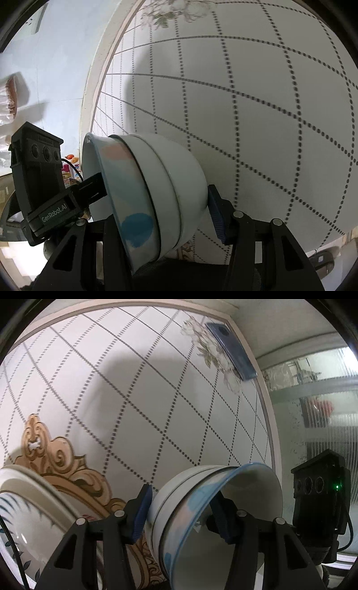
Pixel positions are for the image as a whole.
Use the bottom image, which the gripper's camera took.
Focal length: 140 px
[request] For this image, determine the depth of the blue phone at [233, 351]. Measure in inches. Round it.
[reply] 8in.
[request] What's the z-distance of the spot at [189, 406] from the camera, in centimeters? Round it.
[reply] 17cm.
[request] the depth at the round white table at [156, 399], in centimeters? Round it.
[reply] 15cm.
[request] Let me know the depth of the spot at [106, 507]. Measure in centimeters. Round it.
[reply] 13cm.
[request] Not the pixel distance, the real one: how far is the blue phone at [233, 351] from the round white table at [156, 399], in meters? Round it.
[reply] 0.20m.
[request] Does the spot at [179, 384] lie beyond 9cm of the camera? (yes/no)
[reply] Yes.
